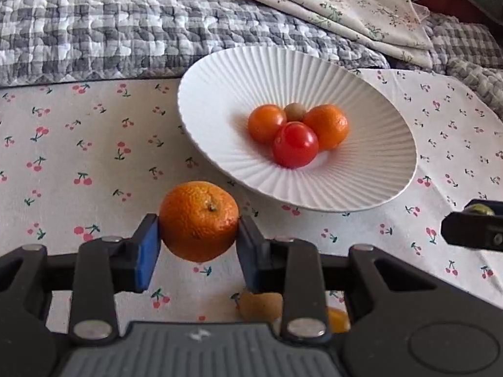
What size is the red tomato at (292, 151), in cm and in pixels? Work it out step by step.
True size: about 3.8 cm
Opposite edges: (283, 167), (307, 126)
Size in pixels = sqrt((307 - 283)^2 + (167 - 126)^2) = 48 px
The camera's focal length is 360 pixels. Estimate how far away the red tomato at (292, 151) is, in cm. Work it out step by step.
Depth = focal length * true size / size in pixels = 360 * 3.8 / 48 = 28.5 cm
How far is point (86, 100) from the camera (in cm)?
33.6
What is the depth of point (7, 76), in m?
0.33
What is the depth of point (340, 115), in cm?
30.2
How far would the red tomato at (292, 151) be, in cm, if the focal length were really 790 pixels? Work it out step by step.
Depth = focal length * true size / size in pixels = 790 * 3.8 / 48 = 62.5 cm
